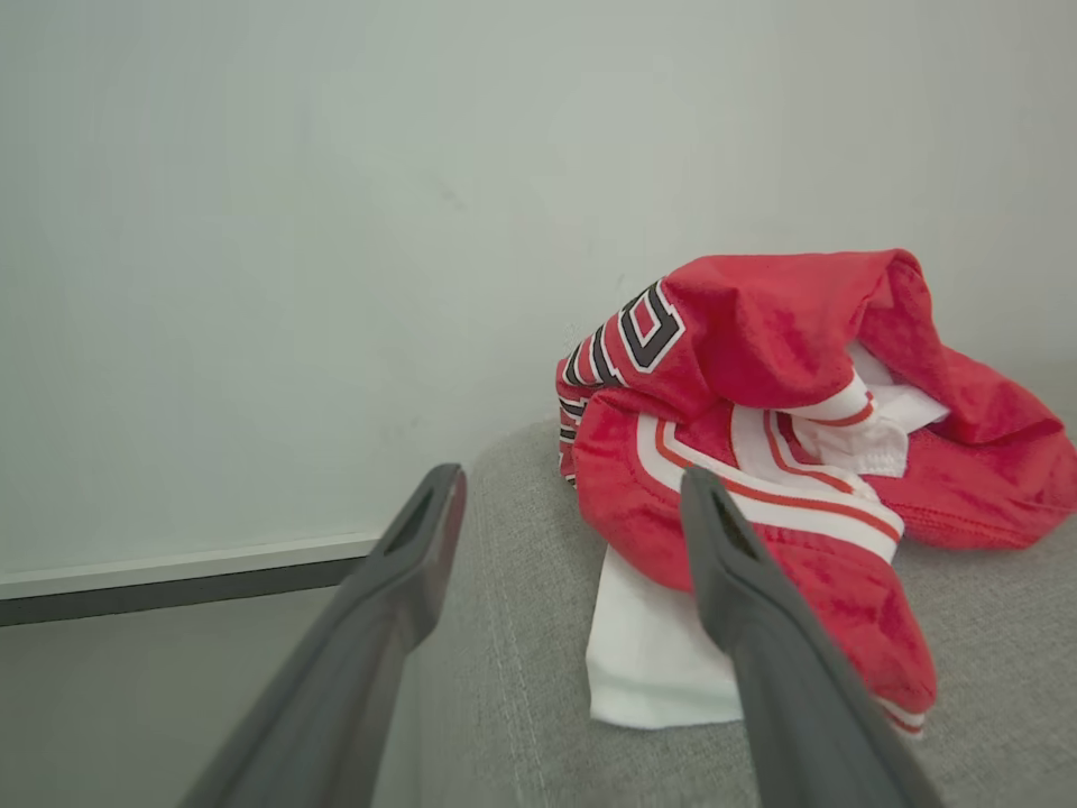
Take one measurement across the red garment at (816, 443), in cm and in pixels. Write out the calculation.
True size ≈ 14.7 cm
Edges: (629, 303), (956, 548)
Apparent size = √((956 − 629)² + (548 − 303)²) = 409 px
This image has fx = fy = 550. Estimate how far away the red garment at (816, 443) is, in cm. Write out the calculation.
Distance from the camera = focal length × true size ÷ apparent size = 550 × 14.7 ÷ 409 = 19.8 cm
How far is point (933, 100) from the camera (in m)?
0.51
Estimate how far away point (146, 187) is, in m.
0.40
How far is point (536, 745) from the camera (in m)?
0.17
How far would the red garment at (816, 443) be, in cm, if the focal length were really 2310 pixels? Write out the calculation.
Distance from the camera = focal length × true size ÷ apparent size = 2310 × 14.7 ÷ 409 = 83.0 cm
